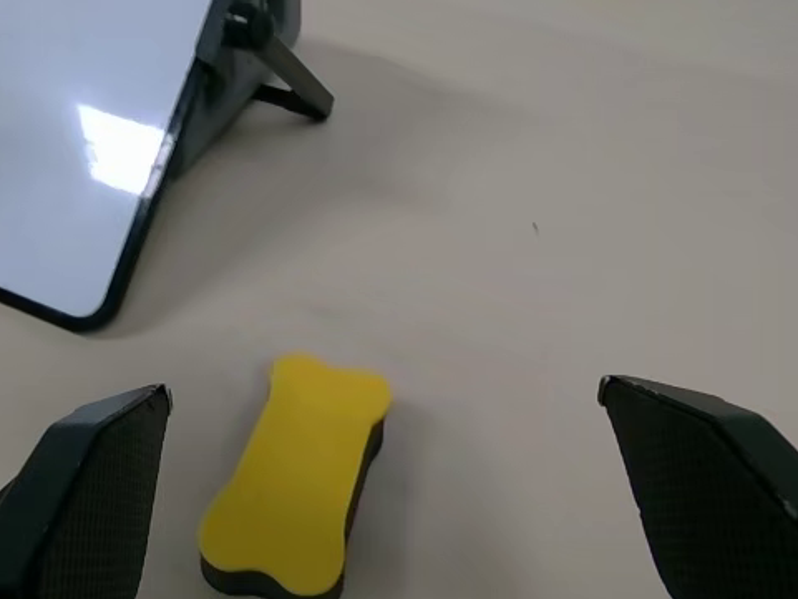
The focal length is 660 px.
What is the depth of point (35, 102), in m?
0.211
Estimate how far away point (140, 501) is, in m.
0.089
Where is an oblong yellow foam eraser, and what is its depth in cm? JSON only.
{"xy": [297, 482], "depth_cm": 16.9}
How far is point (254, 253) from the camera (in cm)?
23.9
